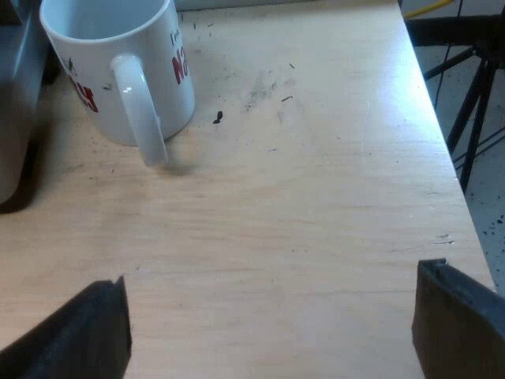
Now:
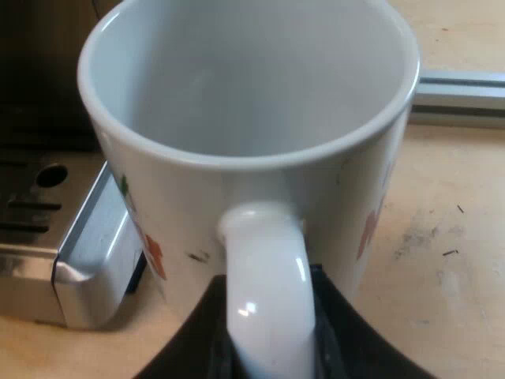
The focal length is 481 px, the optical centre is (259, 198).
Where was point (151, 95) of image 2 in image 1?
out of view
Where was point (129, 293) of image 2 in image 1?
[25, 179]
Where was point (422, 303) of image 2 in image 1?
[270, 137]
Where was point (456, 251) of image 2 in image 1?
[291, 96]
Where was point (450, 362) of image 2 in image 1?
[293, 171]
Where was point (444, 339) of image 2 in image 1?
[288, 157]
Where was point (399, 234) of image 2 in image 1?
[248, 93]
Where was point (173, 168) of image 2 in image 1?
moved
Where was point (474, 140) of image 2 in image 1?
[298, 12]
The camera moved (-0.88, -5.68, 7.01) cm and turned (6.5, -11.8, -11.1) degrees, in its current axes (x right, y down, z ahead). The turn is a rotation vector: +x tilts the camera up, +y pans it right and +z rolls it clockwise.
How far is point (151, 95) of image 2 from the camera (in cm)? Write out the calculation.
In image 1: out of view, so can't triangulate
Estimated depth ≈ 15.6 cm
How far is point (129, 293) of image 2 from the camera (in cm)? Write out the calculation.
In image 1: (25, 179)
Lens distortion: small
With the camera's turn undone = (25, 179) rotated by (-6.5, 11.8, 11.1) degrees = (140, 201)
Parallax in y = 201 - 293 = -92 px
Pixels from centre = 201 - 198 = 3 px
Depth = (focal length × move down - pixels from centre × move ahead) / parallax = (481 × (-5.68) - 3 × 7.01) / (-92) = (-2732.08 - 21.03) / (-92) = -2753.11 / (-92) = 29.9 cm
